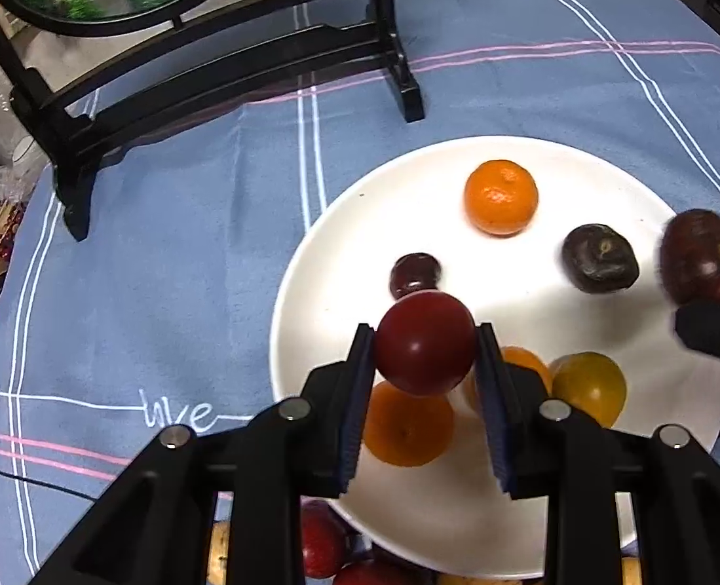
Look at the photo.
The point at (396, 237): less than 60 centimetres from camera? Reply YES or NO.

YES

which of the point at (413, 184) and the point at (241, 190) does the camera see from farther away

the point at (241, 190)

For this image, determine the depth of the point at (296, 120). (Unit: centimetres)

32.3 centimetres

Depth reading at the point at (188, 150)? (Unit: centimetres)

32.8 centimetres

